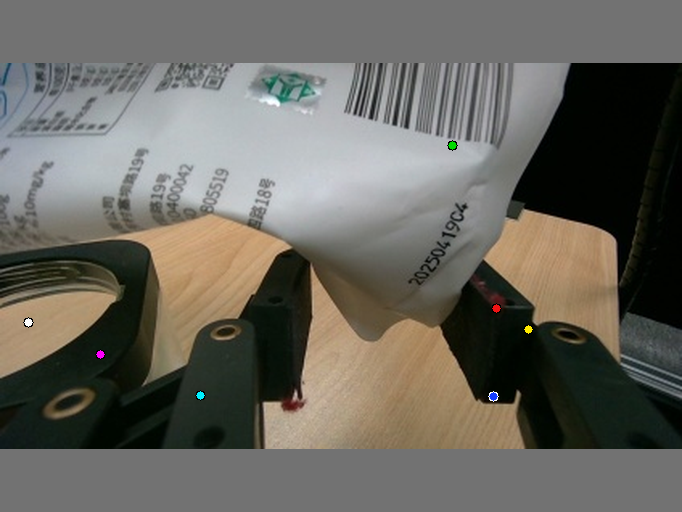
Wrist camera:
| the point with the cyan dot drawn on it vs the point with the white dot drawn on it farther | The point with the white dot drawn on it |
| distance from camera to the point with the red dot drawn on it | 67 mm |
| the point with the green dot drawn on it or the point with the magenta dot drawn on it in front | The point with the green dot drawn on it |
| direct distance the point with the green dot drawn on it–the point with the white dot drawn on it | 259 mm |
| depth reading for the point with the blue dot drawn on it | 73 mm |
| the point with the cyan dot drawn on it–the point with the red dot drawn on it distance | 54 mm |
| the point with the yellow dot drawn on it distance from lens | 68 mm |
